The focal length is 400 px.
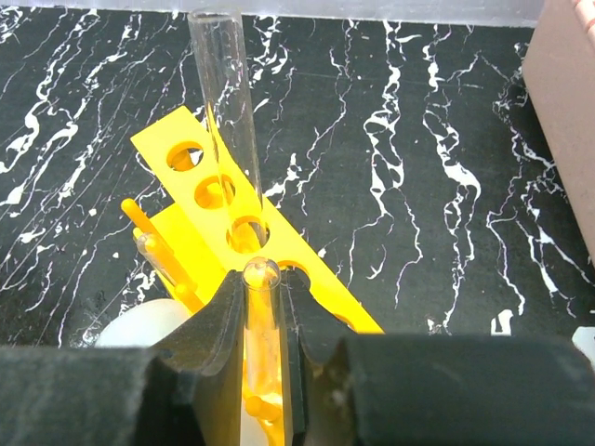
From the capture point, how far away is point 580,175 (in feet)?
0.87

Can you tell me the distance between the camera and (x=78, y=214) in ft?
1.04

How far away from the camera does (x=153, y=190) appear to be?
32.3 centimetres

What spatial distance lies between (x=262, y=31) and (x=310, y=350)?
1.321 ft

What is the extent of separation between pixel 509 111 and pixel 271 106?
195 mm

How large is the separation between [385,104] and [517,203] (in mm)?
131

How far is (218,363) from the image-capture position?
2.54 inches

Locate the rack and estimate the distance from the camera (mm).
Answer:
(186,200), 208 mm

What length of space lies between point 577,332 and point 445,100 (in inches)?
7.82

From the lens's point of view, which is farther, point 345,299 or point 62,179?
point 62,179

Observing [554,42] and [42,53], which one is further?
[42,53]

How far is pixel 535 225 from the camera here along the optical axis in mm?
288

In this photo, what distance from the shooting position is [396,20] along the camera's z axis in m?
0.40

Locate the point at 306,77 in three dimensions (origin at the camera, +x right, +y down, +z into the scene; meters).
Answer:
(0.007, -0.134, 0.373)

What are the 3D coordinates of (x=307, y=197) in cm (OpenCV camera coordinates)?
(0.7, -1.9, 31.0)

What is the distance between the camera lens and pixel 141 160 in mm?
340

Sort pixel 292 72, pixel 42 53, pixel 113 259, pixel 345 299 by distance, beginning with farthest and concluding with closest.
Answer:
1. pixel 42 53
2. pixel 292 72
3. pixel 113 259
4. pixel 345 299

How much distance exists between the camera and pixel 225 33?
4.95 inches
